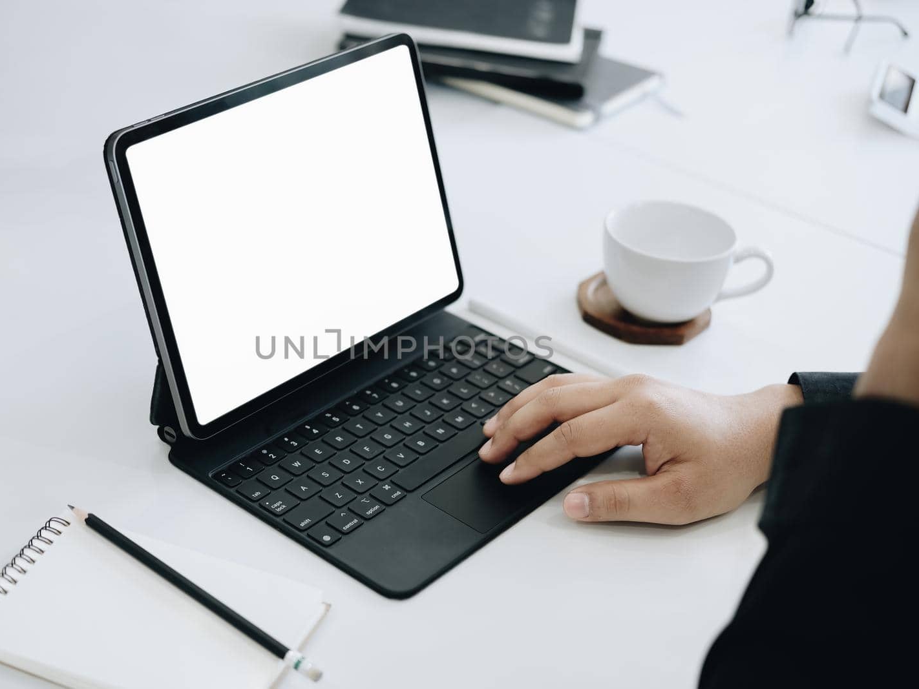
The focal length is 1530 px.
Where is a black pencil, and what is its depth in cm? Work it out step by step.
Position in the image: (198, 594)
Edge pixels: (68, 505), (320, 677)
Size in the image = sqrt((320 - 68)**2 + (677 - 505)**2) = 305 px
Actual size ~ 15.6 cm
Depth = focal length * actual size / size in the image = 1530 * 15.6 / 305 = 78.3 cm
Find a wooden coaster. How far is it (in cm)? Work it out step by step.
Position in the image: (629, 323)
Edge pixels: (578, 299), (696, 336)
Size in the image = sqrt((696 - 578)**2 + (336 - 299)**2) = 124 px
Actual size ~ 8.3 cm
Depth = focal length * actual size / size in the image = 1530 * 8.3 / 124 = 102.4 cm
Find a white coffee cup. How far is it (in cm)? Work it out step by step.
Position in the image: (673, 259)
Edge pixels: (603, 249), (772, 272)
Size in the image = sqrt((772 - 603)**2 + (272 - 249)**2) = 171 px
Actual size ~ 11.3 cm
Depth = focal length * actual size / size in the image = 1530 * 11.3 / 171 = 101.1 cm
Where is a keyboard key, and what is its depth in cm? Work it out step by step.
Position in the image: (427, 468)
Edge pixels: (377, 495), (467, 454)
Size in the image = sqrt((467 - 377)**2 + (495 - 454)**2) = 99 px
Actual size ~ 5.7 cm
Depth = focal length * actual size / size in the image = 1530 * 5.7 / 99 = 88.1 cm
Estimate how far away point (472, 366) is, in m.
0.972
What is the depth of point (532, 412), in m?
0.884
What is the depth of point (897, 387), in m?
0.619
